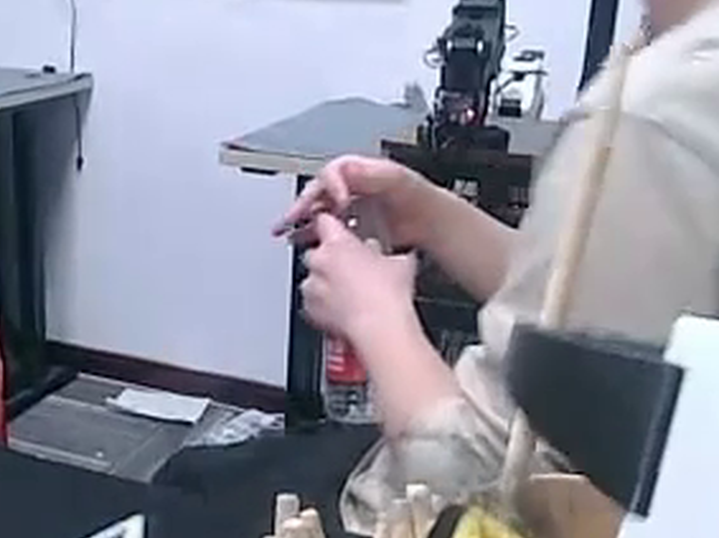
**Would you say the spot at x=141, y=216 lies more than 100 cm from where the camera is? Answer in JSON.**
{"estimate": true}

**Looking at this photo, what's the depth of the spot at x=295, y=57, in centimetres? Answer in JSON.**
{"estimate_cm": 219.3}

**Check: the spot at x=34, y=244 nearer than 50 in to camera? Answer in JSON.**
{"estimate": false}

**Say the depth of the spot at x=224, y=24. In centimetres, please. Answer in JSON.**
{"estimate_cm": 222.5}

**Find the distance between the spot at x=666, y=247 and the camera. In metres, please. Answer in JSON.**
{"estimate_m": 0.551}

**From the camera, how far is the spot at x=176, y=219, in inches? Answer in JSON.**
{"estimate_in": 92.6}

